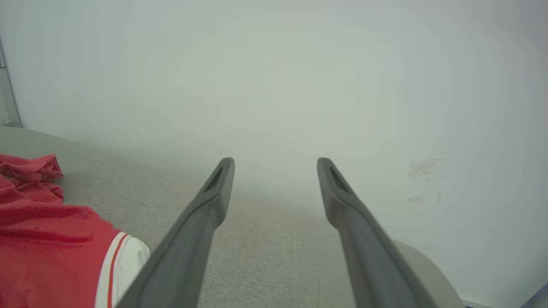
Tell me the distance from the camera to the spot at pixel <439, 144>. Roughly is fine. Answer in a sentence. The spot at pixel <439, 144> sits about 503 mm away.
Tell me the distance from the camera to the spot at pixel <402, 26>. Roughly is fine. Answer in a sentence. The spot at pixel <402, 26> sits about 442 mm away.
Tell me the distance from the camera to the spot at pixel <387, 41>. Roughly is fine. Answer in a sentence. The spot at pixel <387, 41> sits about 455 mm away.
Tell me the distance from the camera to the spot at pixel <137, 174>. Roughly is fine. Answer in a sentence. The spot at pixel <137, 174> sits about 425 mm away.
Tell me the distance from the camera to the spot at pixel <212, 261>. Roughly is fine. Answer in a sentence. The spot at pixel <212, 261> sits about 278 mm away.
Tell me the distance from the camera to the spot at pixel <61, 280>. Roughly is fine. Answer in a sentence. The spot at pixel <61, 280> sits about 208 mm away.
